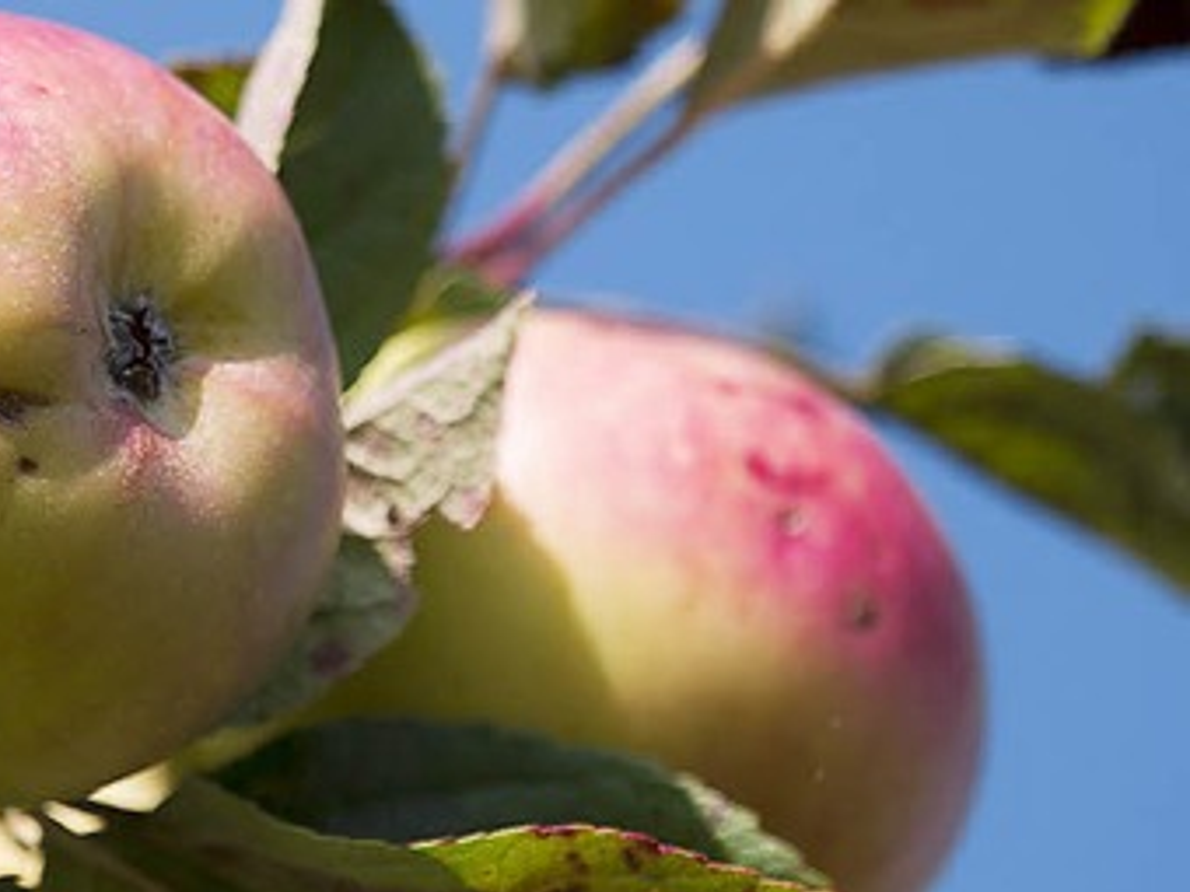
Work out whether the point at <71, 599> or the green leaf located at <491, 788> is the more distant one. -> Out of the point at <71, 599> and the green leaf located at <491, 788>, the one further from the camera is the green leaf located at <491, 788>.
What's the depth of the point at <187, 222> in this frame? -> The camera depth at the point at <187, 222> is 442 millimeters.
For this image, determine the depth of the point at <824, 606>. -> The point at <824, 606> appears at a camera distance of 533 millimeters.
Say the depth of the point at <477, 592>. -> The point at <477, 592> sits 528 millimeters from the camera.
